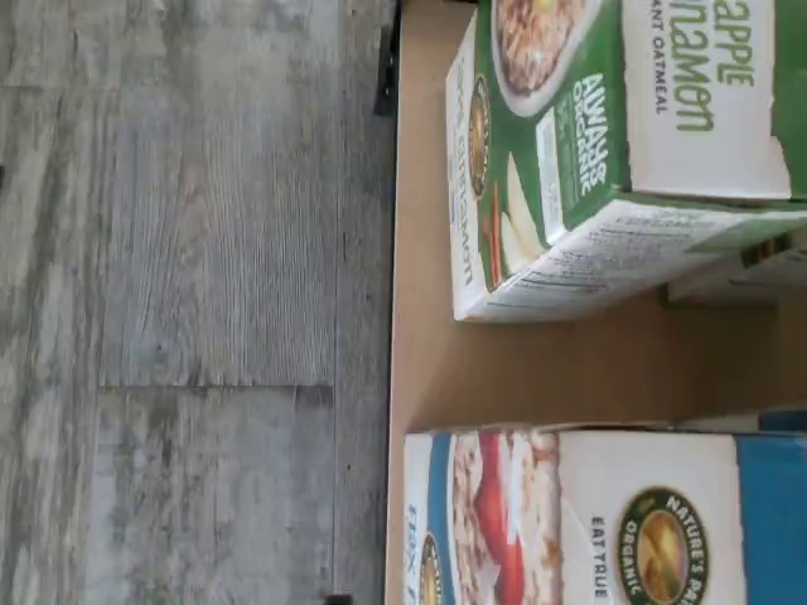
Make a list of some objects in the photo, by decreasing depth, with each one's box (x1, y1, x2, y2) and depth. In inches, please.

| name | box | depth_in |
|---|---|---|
| brown shelf | [386, 0, 807, 605] | 15.1 |
| green oatmeal box | [667, 228, 807, 305] | 12.7 |
| blue and white oatmeal box | [404, 429, 807, 605] | 8.1 |
| green oatmeal box | [445, 0, 807, 321] | 7.3 |

